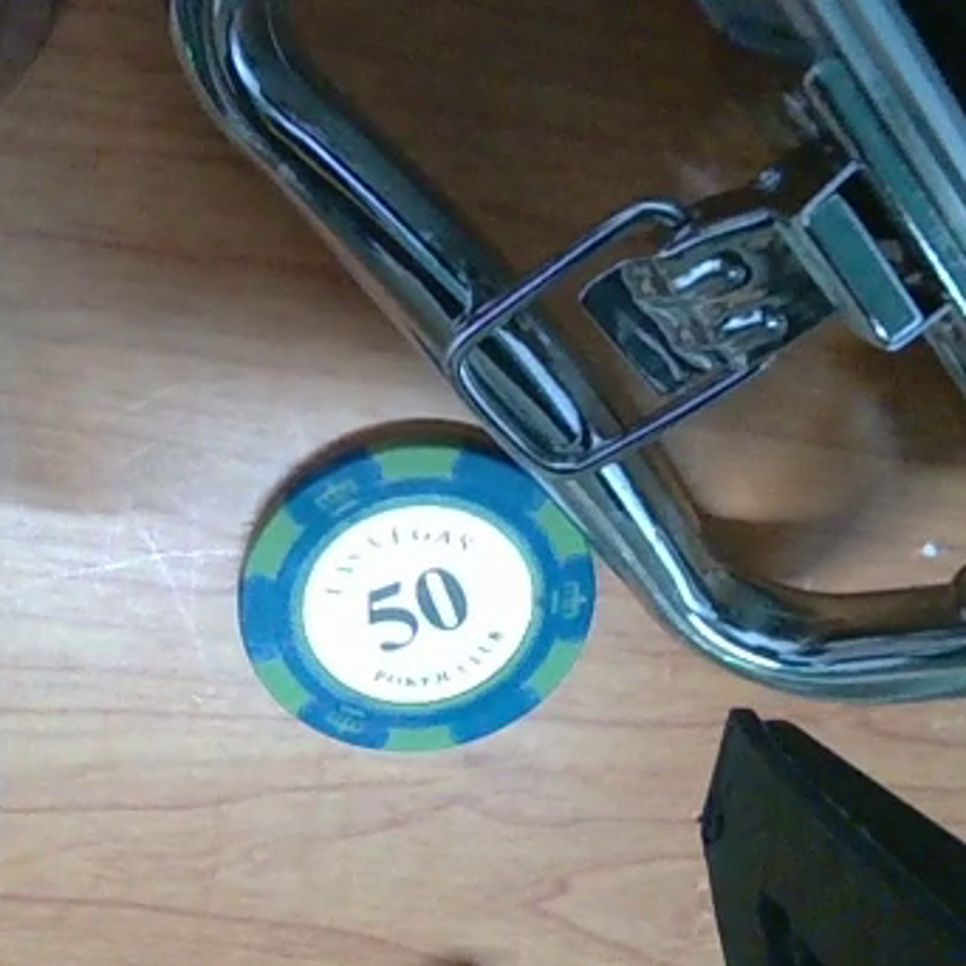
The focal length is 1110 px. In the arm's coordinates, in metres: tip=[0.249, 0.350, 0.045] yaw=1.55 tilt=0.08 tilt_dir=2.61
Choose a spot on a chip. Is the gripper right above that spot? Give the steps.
Chip: at (416, 597)
Where the gripper would land: (343, 596)
Error right in the image ≈ 0.008 m
Error up in the image ≈ 0.000 m
Image right, in the arm's axes = (cos(yaw), sin(yaw)) = (cos(1.55), sin(1.55)) = (0.021, 1.000)
Image up, in the arm's axes = (-sin(yaw), cos(yaw)) = (-1.000, 0.021)
Move = error right × image right + error up × image up = 0.008 × (0.021, 1.000) + 0.000 × (-1.000, 0.021) = (0.000, 0.008) m
Target = tip + move = (0.249, 0.350) + (0.000, 0.008) = (0.249, 0.358) m
Distance to move = √(0.000² + 0.008²) = 0.008 m
Lined up (within 0.02 m)? 0.008 < 0.02, so yes
